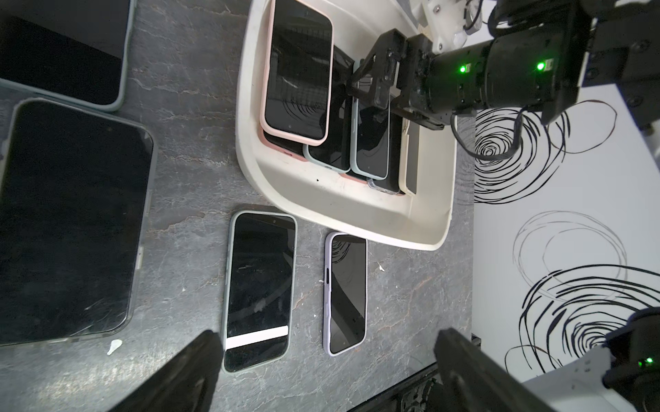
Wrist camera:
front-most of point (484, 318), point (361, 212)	point (361, 212)
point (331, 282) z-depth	0.311 metres
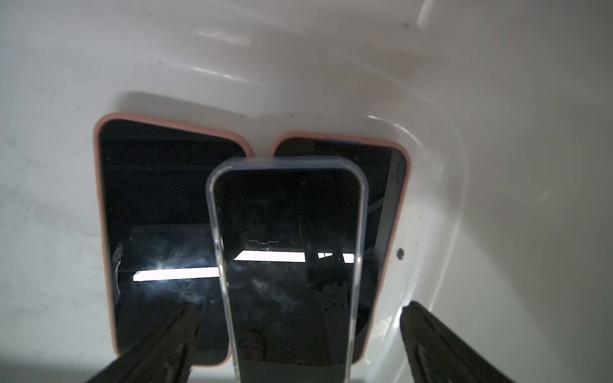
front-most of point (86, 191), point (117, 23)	point (117, 23)
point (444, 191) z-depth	0.125 metres
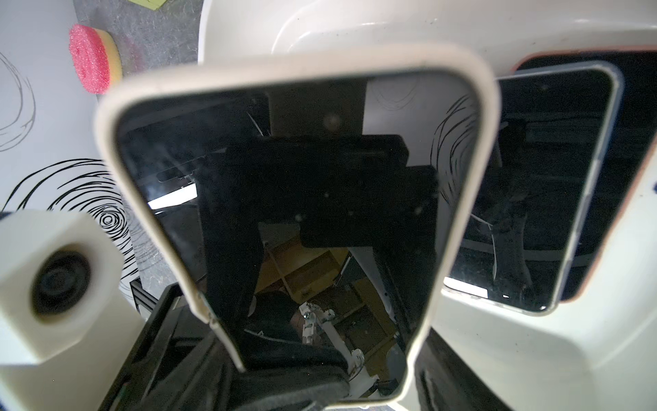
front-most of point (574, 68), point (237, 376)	point (237, 376)
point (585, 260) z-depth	0.148 metres
